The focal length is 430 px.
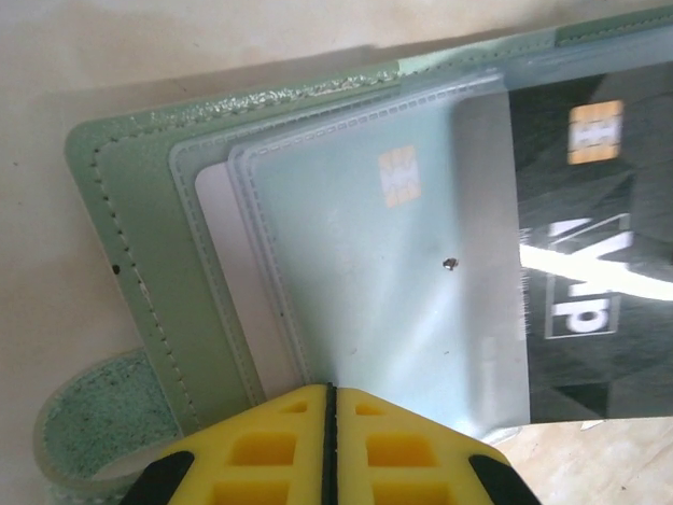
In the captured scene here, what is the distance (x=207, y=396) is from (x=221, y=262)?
0.027m

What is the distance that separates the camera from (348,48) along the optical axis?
0.078m

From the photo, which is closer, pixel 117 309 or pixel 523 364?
pixel 117 309

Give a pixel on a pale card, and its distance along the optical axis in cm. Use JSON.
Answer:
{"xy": [397, 176], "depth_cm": 8.2}

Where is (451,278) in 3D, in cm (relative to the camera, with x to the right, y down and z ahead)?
(2.5, 0.6, 9.4)

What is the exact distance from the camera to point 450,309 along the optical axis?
0.316ft

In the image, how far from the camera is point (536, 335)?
10.1cm

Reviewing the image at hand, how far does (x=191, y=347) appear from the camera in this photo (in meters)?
0.077

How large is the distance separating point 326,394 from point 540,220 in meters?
0.057

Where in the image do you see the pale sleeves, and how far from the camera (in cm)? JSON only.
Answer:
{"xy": [356, 262], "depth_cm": 8.4}

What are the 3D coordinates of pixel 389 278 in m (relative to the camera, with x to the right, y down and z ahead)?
(0.011, 0.005, 0.088)

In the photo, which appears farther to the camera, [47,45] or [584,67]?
[584,67]

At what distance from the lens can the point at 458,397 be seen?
10.6cm

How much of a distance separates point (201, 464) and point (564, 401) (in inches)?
3.55

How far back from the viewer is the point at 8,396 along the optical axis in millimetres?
71

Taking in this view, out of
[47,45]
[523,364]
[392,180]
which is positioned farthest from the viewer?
[523,364]

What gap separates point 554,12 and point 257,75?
70 mm

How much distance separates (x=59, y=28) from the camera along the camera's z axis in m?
0.060

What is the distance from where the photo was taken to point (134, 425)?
3.07 inches
